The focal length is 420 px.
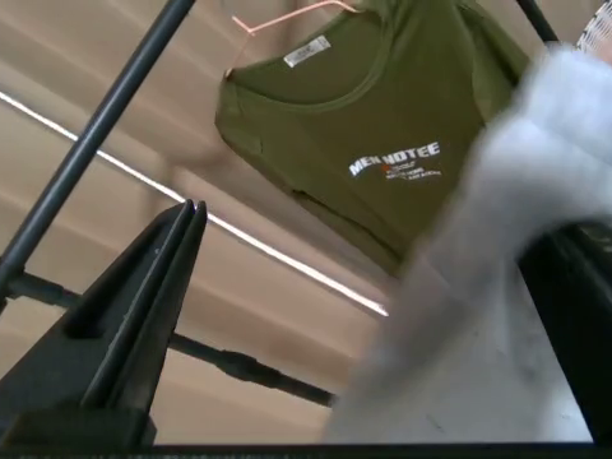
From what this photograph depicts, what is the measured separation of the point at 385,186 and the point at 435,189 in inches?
2.92

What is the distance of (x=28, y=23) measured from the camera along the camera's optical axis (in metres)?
0.529

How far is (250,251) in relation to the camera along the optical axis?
2.300 ft

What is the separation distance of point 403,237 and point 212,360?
1.280 ft

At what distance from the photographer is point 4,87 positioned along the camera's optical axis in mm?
502

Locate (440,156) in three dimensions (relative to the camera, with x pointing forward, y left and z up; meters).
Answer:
(0.544, -0.177, 0.097)

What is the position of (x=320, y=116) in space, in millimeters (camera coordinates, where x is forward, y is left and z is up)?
(537, -19, 146)

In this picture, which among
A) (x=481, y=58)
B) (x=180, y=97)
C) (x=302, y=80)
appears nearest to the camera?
(x=481, y=58)

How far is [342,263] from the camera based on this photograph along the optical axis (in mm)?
784

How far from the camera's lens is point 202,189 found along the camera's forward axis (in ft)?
2.031

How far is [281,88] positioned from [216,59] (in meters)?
0.171

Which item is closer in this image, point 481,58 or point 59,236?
point 481,58

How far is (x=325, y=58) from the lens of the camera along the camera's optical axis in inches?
18.46

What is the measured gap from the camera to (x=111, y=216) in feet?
1.998

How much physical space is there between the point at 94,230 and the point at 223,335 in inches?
10.85

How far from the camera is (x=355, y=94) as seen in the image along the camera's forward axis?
495 mm

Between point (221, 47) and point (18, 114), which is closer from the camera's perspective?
point (18, 114)

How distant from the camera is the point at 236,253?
0.698m

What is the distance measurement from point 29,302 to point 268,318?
15.20 inches

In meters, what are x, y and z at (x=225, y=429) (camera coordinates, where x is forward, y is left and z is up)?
(0.784, 0.151, -0.373)

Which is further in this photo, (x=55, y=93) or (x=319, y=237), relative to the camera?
(x=319, y=237)

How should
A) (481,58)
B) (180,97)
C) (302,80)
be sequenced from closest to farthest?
1. (481,58)
2. (302,80)
3. (180,97)

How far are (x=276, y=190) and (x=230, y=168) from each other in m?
0.091
